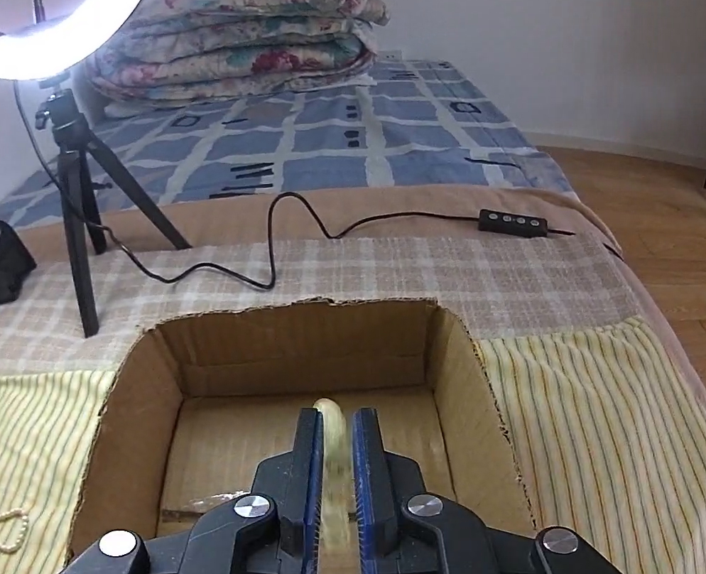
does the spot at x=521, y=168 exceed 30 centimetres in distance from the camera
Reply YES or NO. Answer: YES
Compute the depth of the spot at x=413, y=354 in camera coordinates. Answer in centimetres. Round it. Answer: 24 centimetres from the camera.
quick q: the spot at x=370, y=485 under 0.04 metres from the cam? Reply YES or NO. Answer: NO
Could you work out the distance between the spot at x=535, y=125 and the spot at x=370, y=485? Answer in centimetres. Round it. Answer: Approximately 165 centimetres.
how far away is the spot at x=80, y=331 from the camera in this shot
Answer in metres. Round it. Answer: Somewhere near 0.32 metres.
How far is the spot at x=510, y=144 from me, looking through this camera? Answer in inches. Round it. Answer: Maybe 25 inches.
